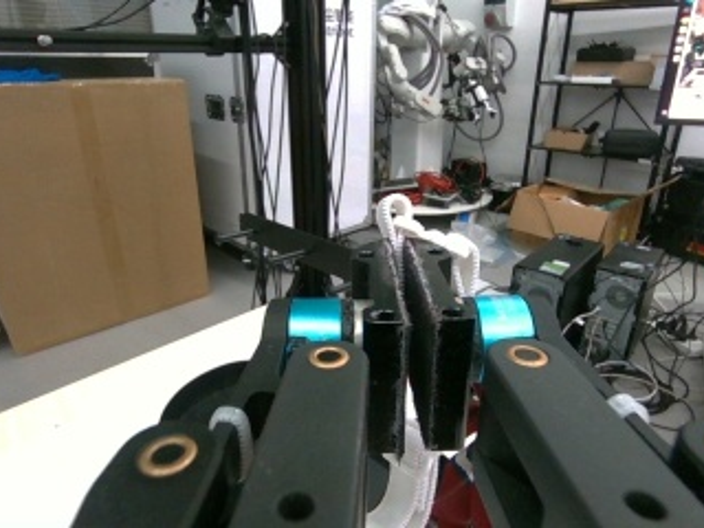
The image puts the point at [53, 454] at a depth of 0.41 m.
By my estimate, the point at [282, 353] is 0.08 m from the camera.
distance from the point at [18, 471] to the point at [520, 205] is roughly 2.54 m
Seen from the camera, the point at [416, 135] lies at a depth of 2.92 m.
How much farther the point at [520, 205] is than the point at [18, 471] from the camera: 2.19 m.
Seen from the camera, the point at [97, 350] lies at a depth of 1.73 m.
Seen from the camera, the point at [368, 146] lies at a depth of 2.53 m.
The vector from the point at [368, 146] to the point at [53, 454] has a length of 2.28 m.
